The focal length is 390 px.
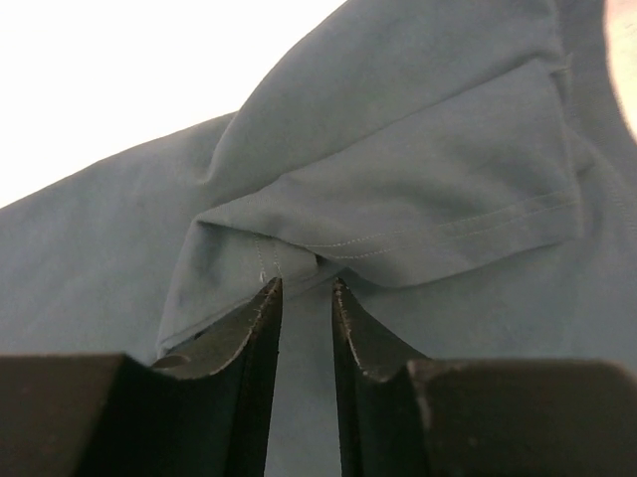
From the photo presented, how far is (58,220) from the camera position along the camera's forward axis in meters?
0.194

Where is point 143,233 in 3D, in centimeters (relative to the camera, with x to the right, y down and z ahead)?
(-8.9, -0.4, 19.1)

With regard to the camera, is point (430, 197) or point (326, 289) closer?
point (430, 197)

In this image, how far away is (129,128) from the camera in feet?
0.636

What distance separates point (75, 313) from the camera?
0.192 metres

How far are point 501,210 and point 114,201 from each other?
0.591ft

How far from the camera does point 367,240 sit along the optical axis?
152mm

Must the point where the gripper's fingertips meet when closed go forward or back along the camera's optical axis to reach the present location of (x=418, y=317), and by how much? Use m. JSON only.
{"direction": "forward", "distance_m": 0.031}

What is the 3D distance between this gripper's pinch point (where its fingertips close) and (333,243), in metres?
0.026

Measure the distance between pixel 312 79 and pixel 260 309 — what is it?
99 mm

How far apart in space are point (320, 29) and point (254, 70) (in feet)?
0.144

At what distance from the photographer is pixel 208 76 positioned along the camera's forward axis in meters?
0.192

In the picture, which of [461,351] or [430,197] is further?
[461,351]

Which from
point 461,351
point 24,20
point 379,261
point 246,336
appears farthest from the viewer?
point 24,20

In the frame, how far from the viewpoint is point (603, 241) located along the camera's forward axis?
173 millimetres

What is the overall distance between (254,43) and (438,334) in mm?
166

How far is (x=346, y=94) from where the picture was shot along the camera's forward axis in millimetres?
162

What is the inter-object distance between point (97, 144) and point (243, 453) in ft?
0.585

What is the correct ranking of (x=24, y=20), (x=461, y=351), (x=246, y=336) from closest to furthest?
(x=246, y=336) < (x=461, y=351) < (x=24, y=20)

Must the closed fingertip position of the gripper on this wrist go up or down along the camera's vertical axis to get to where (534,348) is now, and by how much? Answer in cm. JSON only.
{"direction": "down", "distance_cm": 2.4}

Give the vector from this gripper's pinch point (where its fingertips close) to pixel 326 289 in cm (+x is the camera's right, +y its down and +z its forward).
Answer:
(0.9, -0.2, 3.4)

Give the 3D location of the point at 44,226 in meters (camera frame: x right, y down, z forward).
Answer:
(-0.143, -0.008, 0.195)

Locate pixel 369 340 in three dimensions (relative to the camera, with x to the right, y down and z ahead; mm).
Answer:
(11, 23, 91)

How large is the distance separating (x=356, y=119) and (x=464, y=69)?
5.0cm

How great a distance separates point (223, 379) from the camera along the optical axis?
0.063 m

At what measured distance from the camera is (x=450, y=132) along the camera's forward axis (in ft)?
0.503

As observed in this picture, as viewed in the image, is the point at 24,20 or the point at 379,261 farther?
the point at 24,20
